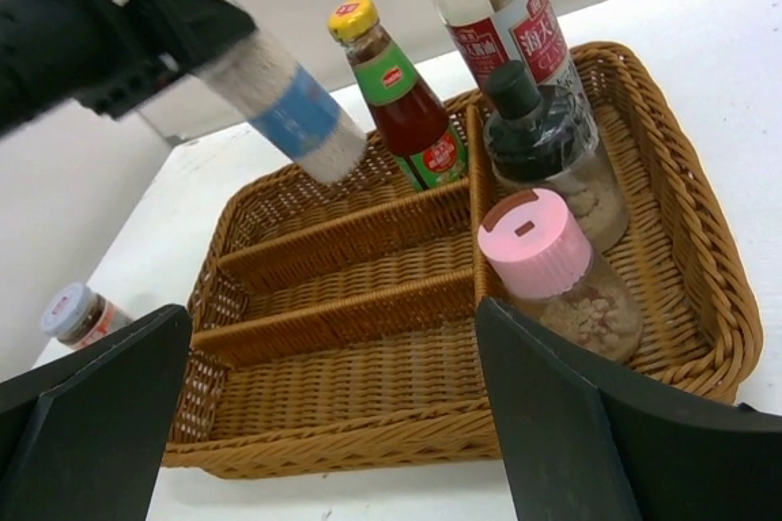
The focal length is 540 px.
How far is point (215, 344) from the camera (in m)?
0.444
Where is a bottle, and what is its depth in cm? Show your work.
Pixel: (411, 117)
Endpoints: (349, 0), (444, 182)
Size in the image = sqrt((444 - 349)^2 + (182 - 0)^2) = 205 px
Actual size: about 14.5 cm
Depth = focal length * actual size / size in the image = 540 * 14.5 / 205 = 38.2 cm
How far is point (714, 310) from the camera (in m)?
0.250
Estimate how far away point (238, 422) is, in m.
0.433
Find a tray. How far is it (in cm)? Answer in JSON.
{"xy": [327, 320], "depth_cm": 39.8}
